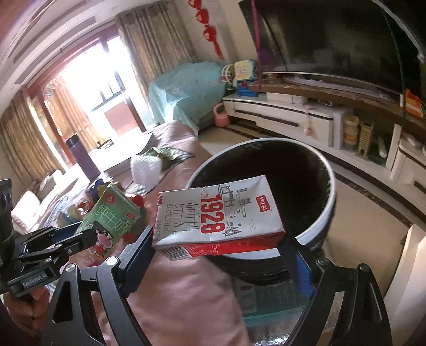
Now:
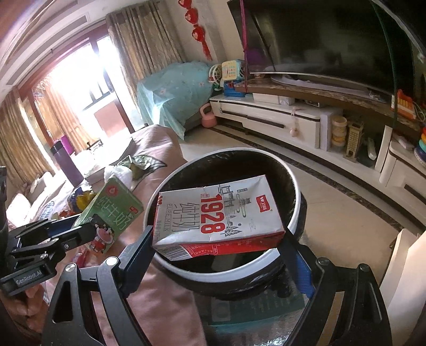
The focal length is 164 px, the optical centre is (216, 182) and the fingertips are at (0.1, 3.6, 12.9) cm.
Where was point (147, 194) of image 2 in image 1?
[178, 183]
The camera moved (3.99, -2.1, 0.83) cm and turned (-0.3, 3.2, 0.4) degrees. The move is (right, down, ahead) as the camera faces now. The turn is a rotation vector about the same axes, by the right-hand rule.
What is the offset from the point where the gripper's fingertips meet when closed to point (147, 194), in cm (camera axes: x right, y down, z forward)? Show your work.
Match in image 1: (178, 183)
Lens distortion: too large to triangulate
Depth ≈ 26.6 cm
Right of the camera ≈ -11.9 cm
Down from the camera ≈ 2.1 cm
Offset = (right, down, depth) - fingertips = (-11.9, 2.1, 26.6) - (0.1, 3.6, 12.9) = (-12.0, -1.5, 13.7) cm
Is that point where the fingertips would close? no
